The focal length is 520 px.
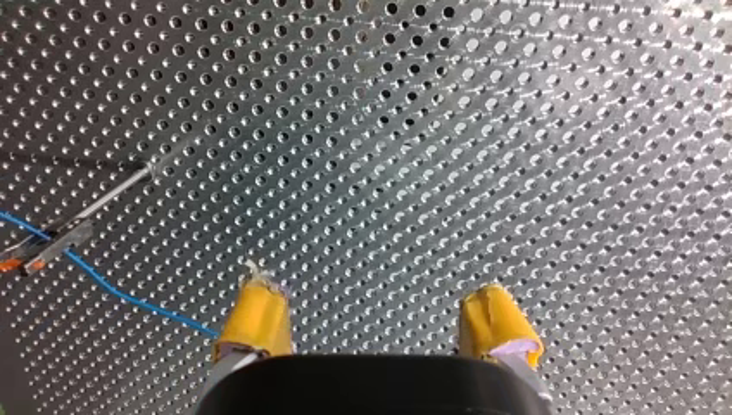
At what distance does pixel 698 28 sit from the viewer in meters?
0.346

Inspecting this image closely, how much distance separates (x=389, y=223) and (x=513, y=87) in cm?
14.5

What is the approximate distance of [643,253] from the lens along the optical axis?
41.6 centimetres

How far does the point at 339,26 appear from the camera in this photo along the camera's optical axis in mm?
373

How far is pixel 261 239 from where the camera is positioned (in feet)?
1.496

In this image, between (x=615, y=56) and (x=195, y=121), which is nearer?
(x=615, y=56)

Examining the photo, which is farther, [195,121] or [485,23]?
[195,121]

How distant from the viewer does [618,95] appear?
369 mm

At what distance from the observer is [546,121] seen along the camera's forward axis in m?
0.383

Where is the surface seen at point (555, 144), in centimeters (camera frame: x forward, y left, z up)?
(38.9, -13.9, 5.8)

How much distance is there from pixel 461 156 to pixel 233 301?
0.249 m

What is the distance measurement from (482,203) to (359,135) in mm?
111

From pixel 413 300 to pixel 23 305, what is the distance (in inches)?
15.30

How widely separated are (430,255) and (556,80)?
0.549 feet

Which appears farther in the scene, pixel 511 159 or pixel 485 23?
pixel 511 159

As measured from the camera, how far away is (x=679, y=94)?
1.193 feet

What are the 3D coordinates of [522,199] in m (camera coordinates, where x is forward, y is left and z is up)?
(0.410, -0.121, 0.018)

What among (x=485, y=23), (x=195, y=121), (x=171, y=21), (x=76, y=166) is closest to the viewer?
(x=485, y=23)

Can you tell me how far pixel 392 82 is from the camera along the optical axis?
0.384m

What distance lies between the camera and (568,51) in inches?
14.23

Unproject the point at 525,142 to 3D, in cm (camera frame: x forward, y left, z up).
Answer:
(39.1, -11.8, 6.0)

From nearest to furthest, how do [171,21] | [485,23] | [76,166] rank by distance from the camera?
1. [485,23]
2. [171,21]
3. [76,166]

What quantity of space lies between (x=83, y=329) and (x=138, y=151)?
8.31 inches
